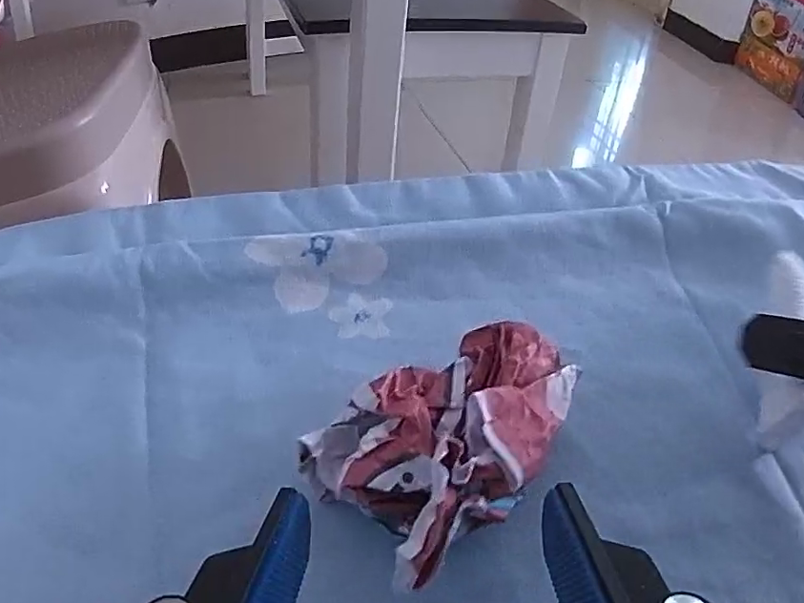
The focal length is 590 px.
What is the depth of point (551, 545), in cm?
10.8
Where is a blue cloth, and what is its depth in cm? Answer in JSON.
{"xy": [51, 430], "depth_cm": 15.6}
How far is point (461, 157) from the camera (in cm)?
125.3
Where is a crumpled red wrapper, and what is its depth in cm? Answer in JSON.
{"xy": [443, 441], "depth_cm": 13.9}
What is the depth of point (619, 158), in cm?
136.5
